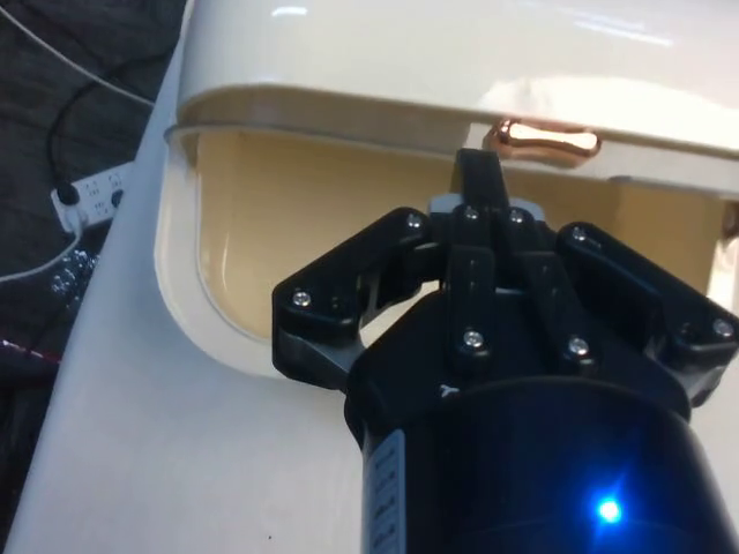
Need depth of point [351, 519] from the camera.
Point [351, 519] sits about 52.9 cm away.
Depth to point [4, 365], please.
Roughly 130.4 cm from the viewpoint.
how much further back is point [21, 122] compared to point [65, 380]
Point [21, 122] sits 82.5 cm further back.
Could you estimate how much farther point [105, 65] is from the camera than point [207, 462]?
Looks like 84.3 cm.
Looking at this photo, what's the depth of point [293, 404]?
It's 53.3 cm away.
